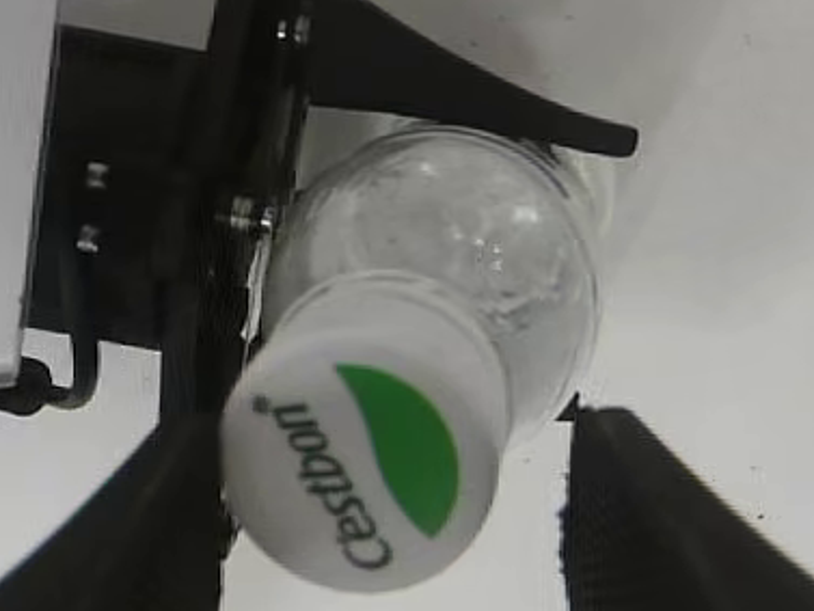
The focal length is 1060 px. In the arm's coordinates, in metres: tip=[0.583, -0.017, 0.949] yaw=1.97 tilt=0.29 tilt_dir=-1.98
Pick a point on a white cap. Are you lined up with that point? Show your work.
White cap: at (363, 463)
Going straight down, the gripper lands at: (396, 491)
Offset right in the image ≈ -0.003 m
Offset up in the image ≈ 0.006 m
Image right, in the arm's axes = (cos(yaw), sin(yaw)) = (cos(1.97), sin(1.97)) = (-0.389, 0.921)
Image up, in the arm's axes = (-sin(yaw), cos(yaw)) = (-0.921, -0.389)
Move = offset right × image right + offset up × image up = -0.003 × (-0.389, 0.921) + 0.006 × (-0.921, -0.389) = (-0.004, -0.005) m
Goal = tip + move = (0.583, -0.017) + (-0.004, -0.005) = (0.579, -0.022) m
Distance to move = √((-0.004)² + (-0.005)²) = 0.006 m
Lined up (within 0.02 m)? 0.006 < 0.02, so yes
